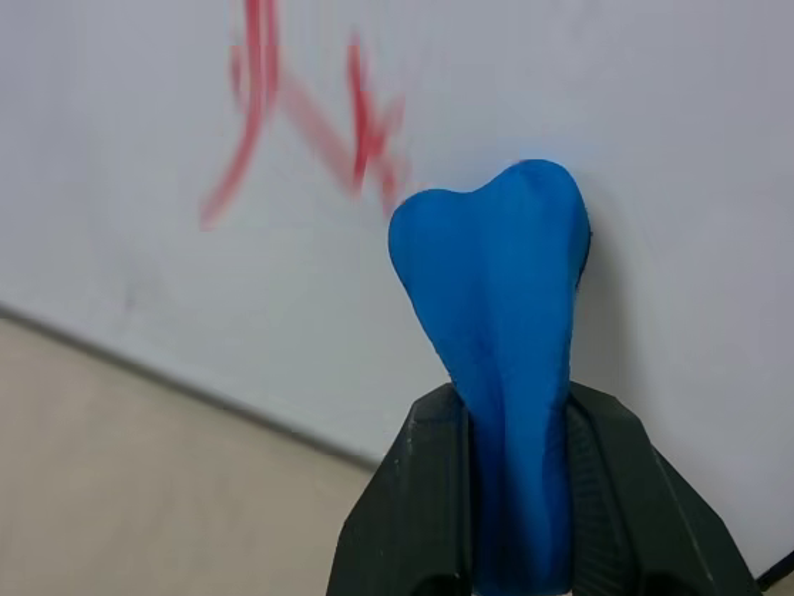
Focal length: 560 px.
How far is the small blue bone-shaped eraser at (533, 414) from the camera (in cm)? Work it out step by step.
Actual size: about 6.1 cm
Opposite edges: (477, 189), (570, 559)
Apparent size = sqrt((570 - 477)^2 + (559 - 189)^2) = 382 px
Depth = focal length * actual size / apparent size = 560 * 6.1 / 382 = 8.9 cm
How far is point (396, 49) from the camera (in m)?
0.097
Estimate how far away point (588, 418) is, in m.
0.079
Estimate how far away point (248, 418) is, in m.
0.170
